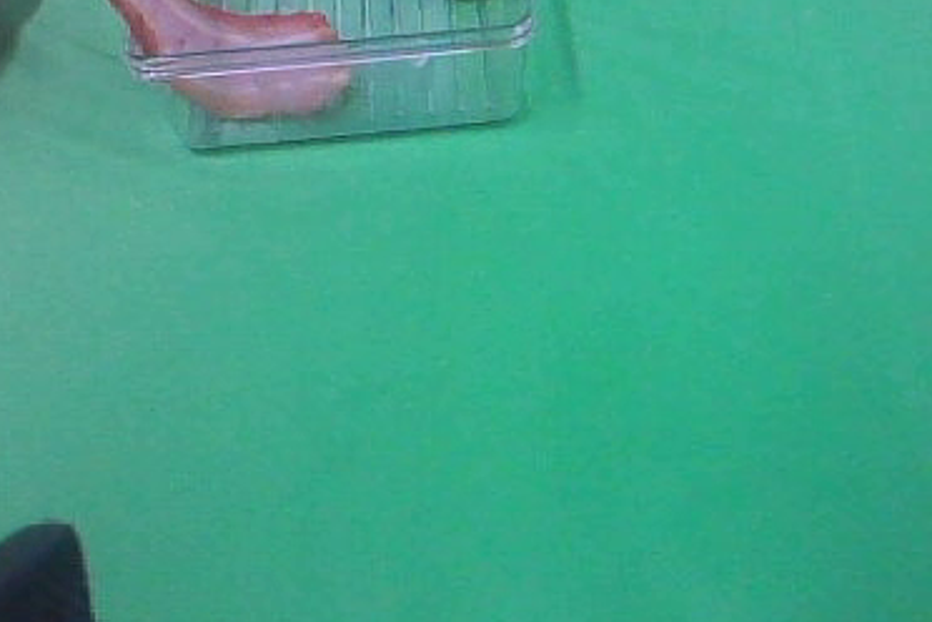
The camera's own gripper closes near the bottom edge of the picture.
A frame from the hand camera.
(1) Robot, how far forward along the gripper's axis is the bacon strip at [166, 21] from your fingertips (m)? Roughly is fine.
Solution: 0.32 m
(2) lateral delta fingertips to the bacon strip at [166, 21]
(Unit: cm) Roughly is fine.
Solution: 11 cm to the left
